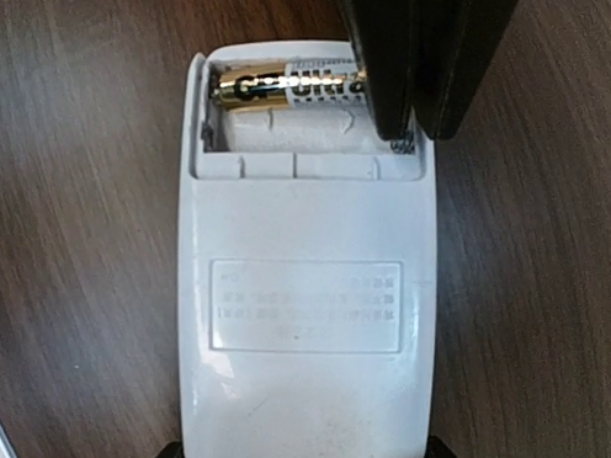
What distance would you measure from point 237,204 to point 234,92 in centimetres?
2.5

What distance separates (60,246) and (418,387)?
0.311 feet

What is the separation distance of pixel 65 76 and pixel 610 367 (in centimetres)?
18.8

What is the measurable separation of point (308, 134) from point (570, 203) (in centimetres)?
7.9

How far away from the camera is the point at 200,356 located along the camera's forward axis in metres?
0.082

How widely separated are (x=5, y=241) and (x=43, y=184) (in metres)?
0.021

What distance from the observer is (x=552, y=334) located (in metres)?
0.105

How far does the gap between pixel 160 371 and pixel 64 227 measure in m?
0.046

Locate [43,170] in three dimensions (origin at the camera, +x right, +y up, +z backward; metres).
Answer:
(-0.071, 0.017, -0.098)

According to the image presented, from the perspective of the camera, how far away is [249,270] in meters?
0.084

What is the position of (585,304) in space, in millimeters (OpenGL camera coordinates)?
(85, -22, -105)

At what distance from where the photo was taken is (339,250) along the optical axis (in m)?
0.084

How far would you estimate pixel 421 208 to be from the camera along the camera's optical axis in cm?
8.6

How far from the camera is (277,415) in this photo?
0.080m

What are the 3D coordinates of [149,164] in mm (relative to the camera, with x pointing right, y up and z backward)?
(-39, 16, -100)

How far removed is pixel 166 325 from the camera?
10.0 cm

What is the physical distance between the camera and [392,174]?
0.086 m

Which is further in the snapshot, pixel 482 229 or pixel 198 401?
pixel 482 229

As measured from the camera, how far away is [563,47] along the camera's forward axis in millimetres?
105
